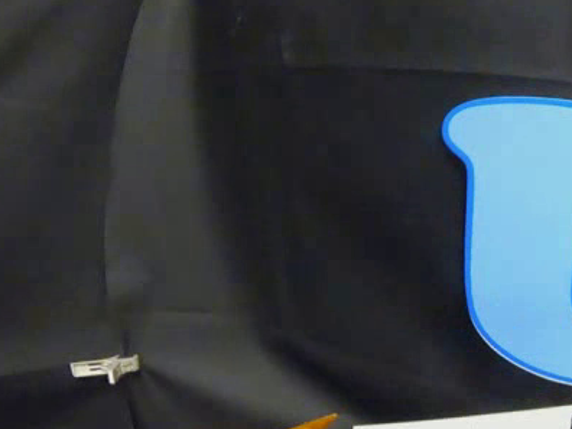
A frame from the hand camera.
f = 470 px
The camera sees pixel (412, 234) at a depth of 44cm.
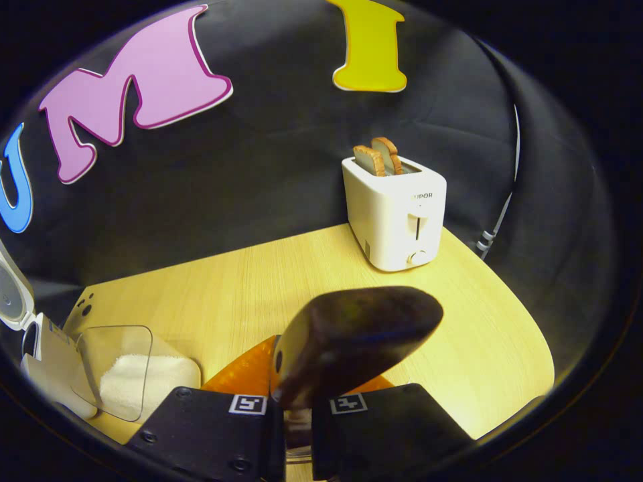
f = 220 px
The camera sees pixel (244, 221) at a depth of 42cm.
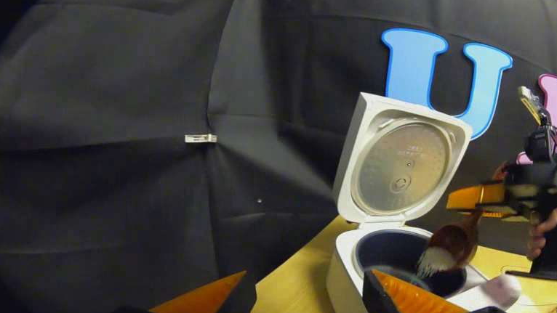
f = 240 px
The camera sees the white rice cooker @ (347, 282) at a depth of 27cm.
